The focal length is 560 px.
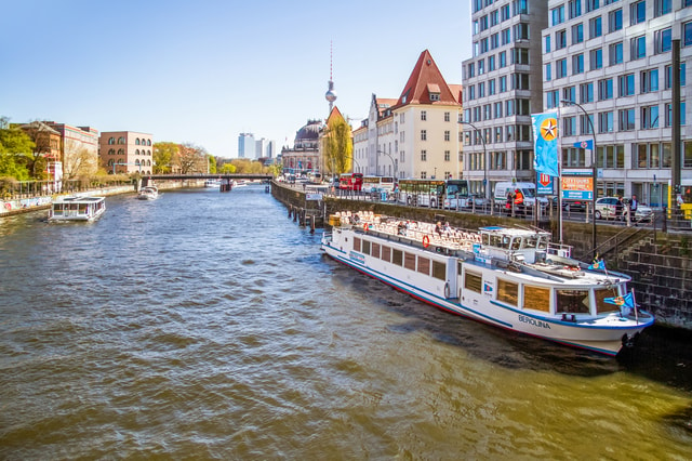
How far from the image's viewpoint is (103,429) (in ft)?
48.0

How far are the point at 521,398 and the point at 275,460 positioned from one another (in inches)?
293

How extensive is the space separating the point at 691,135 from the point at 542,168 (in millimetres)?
21183

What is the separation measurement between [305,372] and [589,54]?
4335 centimetres

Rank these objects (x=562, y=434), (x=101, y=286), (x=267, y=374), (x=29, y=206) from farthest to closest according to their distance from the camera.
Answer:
(x=29, y=206), (x=101, y=286), (x=267, y=374), (x=562, y=434)

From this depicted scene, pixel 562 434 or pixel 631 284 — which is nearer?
pixel 562 434

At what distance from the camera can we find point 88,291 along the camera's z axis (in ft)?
95.6

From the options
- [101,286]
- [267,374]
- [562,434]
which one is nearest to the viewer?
[562,434]

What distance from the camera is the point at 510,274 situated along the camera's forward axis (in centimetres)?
2127

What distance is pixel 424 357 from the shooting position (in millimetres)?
19547

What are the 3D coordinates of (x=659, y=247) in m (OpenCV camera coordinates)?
(12.38, 0.66, 21.98)

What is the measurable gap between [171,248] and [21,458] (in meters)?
32.9

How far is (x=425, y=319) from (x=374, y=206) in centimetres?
3007

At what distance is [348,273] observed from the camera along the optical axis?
35.1 metres

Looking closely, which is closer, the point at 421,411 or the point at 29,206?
the point at 421,411

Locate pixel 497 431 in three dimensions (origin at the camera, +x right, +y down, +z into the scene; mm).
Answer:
(3935, 5195, 14398)

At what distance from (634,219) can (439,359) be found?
16903mm

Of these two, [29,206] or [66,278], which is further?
[29,206]

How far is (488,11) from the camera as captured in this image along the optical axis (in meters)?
64.7

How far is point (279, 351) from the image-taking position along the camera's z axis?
797 inches

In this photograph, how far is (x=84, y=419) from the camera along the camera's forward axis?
15.1 metres

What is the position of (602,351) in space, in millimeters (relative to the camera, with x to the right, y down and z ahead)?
(8886, 4172, 19234)

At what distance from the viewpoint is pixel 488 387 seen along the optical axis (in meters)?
17.0
